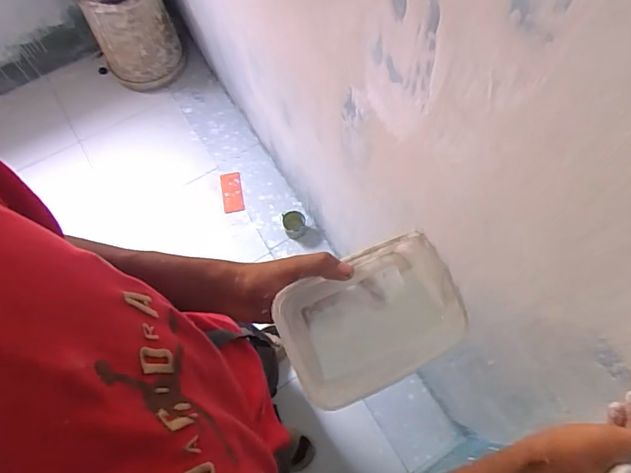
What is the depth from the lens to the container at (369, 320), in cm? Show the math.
Edge pixels: (289, 361), (455, 283)
True span across the view ≈ 17.2 cm
Apparent span = sqrt((455 - 289)^2 + (361 - 283)^2) = 183 px
Focal length ≈ 470 px
Distance from the camera = focal length * true span / apparent span = 470 * 17.2 / 183 = 44.2 cm
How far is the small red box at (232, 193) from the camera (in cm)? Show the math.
Edge pixels: (229, 172), (234, 212)
True span across the view ≈ 13.8 cm
Apparent span = sqrt((234 - 229)^2 + (212 - 172)^2) = 40 px
Distance from the camera = focal length * true span / apparent span = 470 * 13.8 / 40 = 162.2 cm
